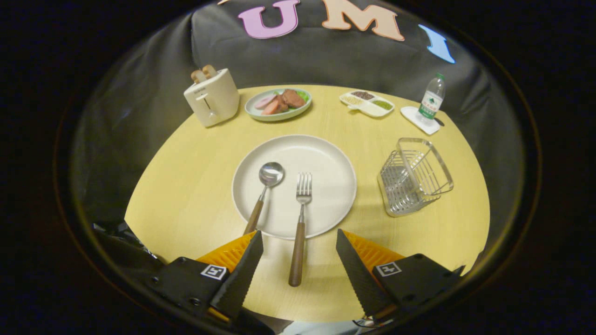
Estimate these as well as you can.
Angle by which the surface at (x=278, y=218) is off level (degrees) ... 3
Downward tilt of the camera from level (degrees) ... 55
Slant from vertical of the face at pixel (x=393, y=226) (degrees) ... 90
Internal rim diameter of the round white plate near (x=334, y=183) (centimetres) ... 19.9
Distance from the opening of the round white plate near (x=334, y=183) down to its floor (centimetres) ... 2.4
